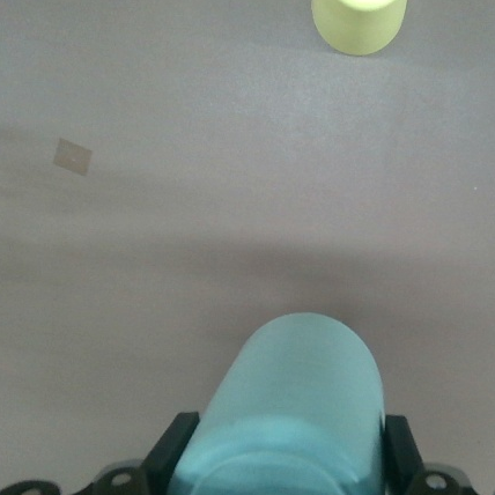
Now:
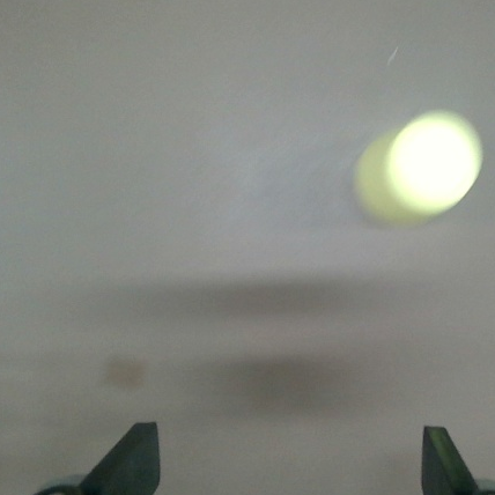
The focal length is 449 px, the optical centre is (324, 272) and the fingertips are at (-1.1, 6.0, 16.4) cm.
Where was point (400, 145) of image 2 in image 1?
out of view
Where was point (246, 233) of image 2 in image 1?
[203, 36]
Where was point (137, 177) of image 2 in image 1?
out of view
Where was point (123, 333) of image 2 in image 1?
[74, 116]
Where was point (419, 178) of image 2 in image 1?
out of view
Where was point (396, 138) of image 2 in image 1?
out of view
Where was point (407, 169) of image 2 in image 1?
out of view
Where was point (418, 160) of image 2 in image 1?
out of view
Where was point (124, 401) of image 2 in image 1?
[70, 182]
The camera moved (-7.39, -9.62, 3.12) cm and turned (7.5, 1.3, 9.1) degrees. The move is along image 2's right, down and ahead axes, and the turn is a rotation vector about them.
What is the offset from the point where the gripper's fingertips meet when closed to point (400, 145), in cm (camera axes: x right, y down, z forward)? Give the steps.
Same point in image 1: out of view, so can't triangulate
Depth ≈ 27.2 cm
Right of the camera = (x - centre x) × depth / focal length = (400 - 324) × 27.2 / 449 = 4.6 cm
Down from the camera = (y - centre y) × depth / focal length = (145 - 272) × 27.2 / 449 = -7.7 cm
From the fingertips = (right, down, depth) - fingertips = (4.6, -7.7, 27.2) - (-1.1, 6.0, 16.4) = (5.7, -13.7, 10.8) cm
If I closed now, would that point be between the fingertips? no
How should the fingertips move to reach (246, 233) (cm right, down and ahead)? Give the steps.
Same point in image 1: (203, 36)
Lens distortion: small
With the camera's turn undone = (203, 36) rotated by (-7.5, -1.3, -9.1) degrees = (169, 126)
Disparity in y = 126 - 233 = -107 px
Pixels from centre = 126 - 272 = -146 px
Depth = (focal length × move down - pixels from centre × move ahead) / disparity = (449 × (-9.62) - (-146) × 3.12) / (-107) = (-4319.38 - (-455.52)) / (-107) = -3863.86 / (-107) = 36.1 cm
Right of the camera = (x - centre x) × depth / focal length = (246 - 324) × 36.1 / 449 = -6.3 cm
Down from the camera = (y - centre y) × depth / focal length = (233 - 272) × 36.1 / 449 = -3.1 cm
From the fingertips = (right, down, depth) - fingertips = (-6.3, -3.1, 36.1) - (-1.1, 6.0, 16.4) = (-5.2, -9.1, 19.7) cm
If I closed now, would that point be between the fingertips? no
